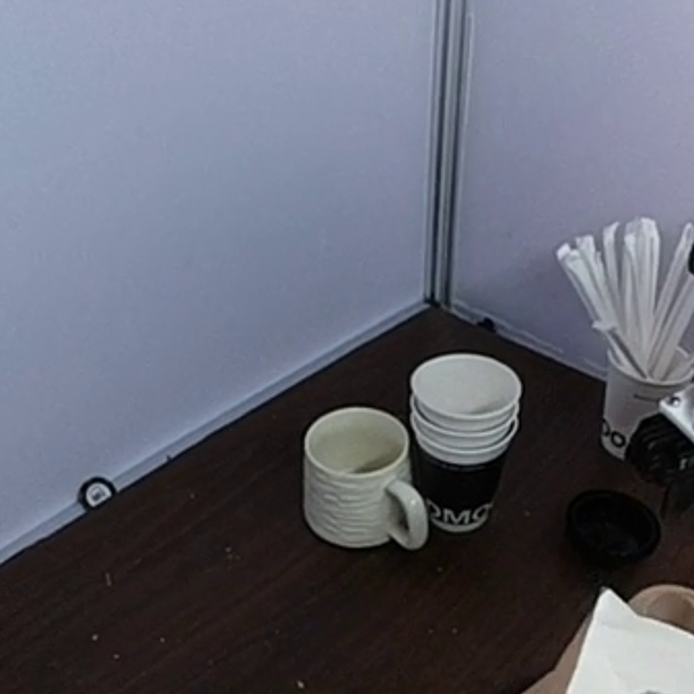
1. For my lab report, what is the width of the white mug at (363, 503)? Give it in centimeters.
roughly 8.7 cm
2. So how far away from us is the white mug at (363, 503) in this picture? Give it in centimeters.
roughly 56.5 cm
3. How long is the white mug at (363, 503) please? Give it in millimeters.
roughly 122 mm
